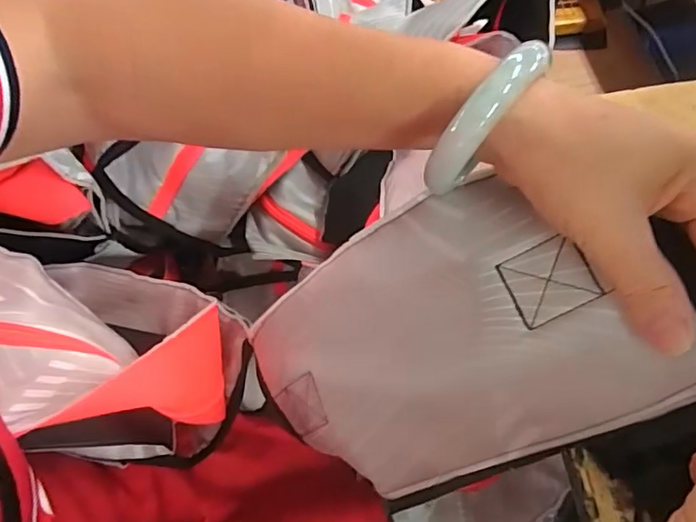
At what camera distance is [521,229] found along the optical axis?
24.4cm

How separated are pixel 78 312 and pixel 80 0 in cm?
21.6

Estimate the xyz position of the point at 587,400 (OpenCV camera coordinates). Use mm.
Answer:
(104, 61, 225)

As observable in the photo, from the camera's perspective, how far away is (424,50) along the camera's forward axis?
0.218 m

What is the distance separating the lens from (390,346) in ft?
0.910

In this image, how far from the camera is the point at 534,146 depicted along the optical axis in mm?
206

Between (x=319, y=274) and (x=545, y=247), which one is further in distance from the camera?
(x=319, y=274)

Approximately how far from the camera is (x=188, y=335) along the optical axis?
1.178 ft

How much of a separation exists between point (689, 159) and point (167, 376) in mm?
305

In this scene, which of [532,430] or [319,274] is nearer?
[532,430]

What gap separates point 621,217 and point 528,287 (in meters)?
0.053

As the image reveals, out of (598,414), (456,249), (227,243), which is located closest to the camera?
(598,414)

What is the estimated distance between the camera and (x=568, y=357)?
227mm

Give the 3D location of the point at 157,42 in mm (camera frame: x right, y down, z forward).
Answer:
(-84, -97, 245)

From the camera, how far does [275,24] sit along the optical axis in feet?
0.766

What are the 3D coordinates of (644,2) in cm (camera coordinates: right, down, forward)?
(46.5, -40.3, 82.8)

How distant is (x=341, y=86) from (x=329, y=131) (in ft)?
0.088

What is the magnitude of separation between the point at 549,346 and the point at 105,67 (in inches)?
9.34

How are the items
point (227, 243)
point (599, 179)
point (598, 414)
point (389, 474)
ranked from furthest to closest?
point (227, 243)
point (389, 474)
point (598, 414)
point (599, 179)

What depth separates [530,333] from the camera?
0.236 meters

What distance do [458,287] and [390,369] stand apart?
0.059 m

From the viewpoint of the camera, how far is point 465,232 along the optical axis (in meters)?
0.254

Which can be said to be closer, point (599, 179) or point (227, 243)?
point (599, 179)
